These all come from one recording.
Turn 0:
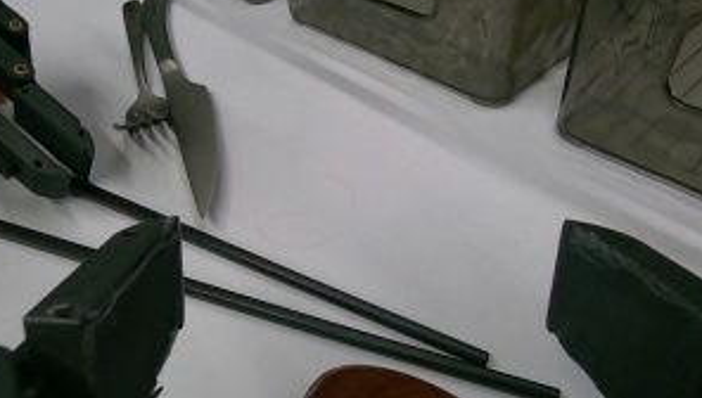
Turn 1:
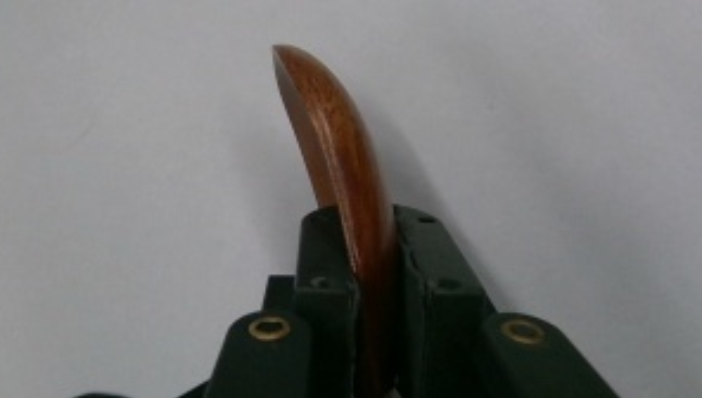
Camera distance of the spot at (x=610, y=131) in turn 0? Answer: About 192 mm from the camera.
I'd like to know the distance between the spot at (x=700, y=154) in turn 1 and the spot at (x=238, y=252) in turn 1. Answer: Approximately 104 mm.
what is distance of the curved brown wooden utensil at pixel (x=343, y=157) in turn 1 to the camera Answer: It's roughly 86 mm from the lens.
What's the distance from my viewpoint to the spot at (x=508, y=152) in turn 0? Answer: It's roughly 205 mm from the lens.
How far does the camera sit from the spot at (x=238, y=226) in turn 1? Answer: Roughly 120 mm.
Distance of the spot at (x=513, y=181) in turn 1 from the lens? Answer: 119 mm from the camera.
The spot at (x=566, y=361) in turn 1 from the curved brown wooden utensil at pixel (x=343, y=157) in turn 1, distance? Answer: I get 44 mm.
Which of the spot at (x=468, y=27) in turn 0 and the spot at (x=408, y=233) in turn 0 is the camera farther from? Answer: The spot at (x=468, y=27) in turn 0 lies farther out.
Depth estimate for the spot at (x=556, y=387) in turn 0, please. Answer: Somewhere near 139 mm.
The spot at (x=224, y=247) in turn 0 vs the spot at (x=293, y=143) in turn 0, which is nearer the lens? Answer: That's the spot at (x=224, y=247) in turn 0.
